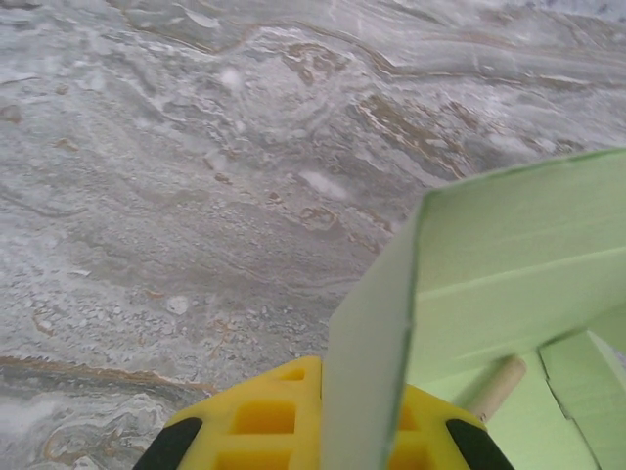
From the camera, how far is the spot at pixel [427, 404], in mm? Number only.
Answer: 67
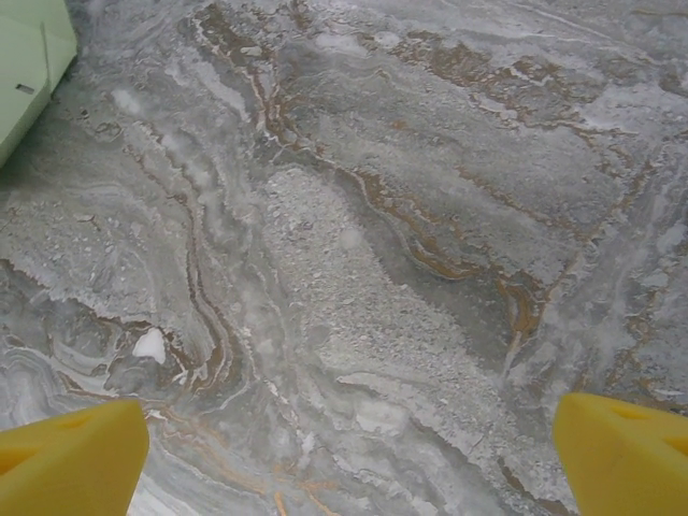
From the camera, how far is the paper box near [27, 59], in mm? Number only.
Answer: 319
